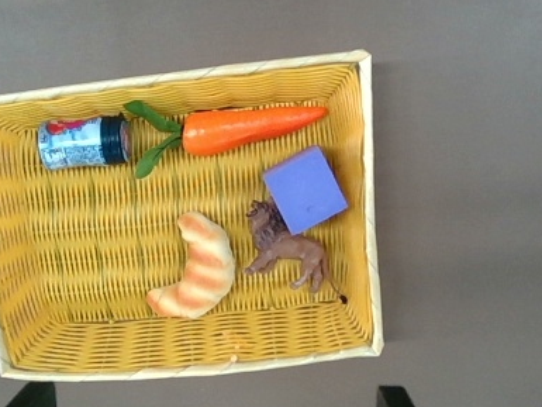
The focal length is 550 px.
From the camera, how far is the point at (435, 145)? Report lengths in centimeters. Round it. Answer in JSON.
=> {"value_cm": 56}
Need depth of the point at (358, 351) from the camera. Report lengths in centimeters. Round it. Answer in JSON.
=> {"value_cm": 53}
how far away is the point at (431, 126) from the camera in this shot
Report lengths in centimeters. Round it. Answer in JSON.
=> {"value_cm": 56}
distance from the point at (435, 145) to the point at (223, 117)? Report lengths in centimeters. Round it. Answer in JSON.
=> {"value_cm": 22}
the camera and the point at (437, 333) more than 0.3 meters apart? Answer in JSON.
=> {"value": true}
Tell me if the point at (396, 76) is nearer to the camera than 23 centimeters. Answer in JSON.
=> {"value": false}
